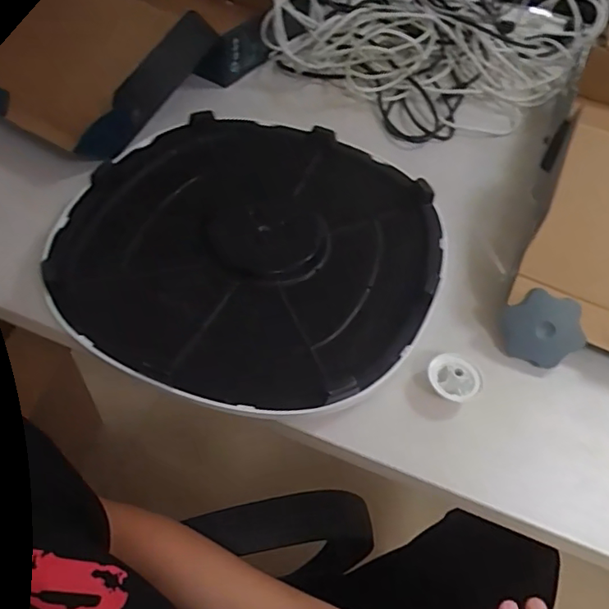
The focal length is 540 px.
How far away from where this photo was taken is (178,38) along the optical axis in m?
0.754

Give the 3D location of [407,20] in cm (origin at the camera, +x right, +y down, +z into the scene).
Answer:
(16.7, -46.0, 86.9)

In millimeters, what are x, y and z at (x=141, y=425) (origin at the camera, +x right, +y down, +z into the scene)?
(-379, 282, 1250)

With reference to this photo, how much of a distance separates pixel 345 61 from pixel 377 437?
1.947 ft

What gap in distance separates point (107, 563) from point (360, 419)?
0.767ft

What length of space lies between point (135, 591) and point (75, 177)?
18.93 inches

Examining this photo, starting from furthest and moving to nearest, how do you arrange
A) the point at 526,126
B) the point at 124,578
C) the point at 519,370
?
the point at 526,126
the point at 519,370
the point at 124,578

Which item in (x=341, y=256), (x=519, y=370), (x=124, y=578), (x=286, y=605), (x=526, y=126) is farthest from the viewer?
(x=526, y=126)

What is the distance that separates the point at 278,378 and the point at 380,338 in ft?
0.340

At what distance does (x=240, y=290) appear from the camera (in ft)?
1.823

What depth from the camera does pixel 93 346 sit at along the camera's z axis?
0.472 metres

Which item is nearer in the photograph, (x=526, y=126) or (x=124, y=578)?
(x=124, y=578)

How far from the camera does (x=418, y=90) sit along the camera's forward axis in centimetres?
82.6

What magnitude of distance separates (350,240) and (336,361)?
0.180 m

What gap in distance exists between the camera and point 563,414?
51.3cm

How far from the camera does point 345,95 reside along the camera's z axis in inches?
32.81

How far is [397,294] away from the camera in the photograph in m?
0.543

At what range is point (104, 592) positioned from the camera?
30.9 centimetres

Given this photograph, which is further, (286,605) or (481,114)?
(481,114)

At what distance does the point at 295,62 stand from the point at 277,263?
395 mm

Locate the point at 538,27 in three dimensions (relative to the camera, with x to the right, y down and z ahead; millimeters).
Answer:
(413, -489, 947)

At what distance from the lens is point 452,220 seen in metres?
0.655
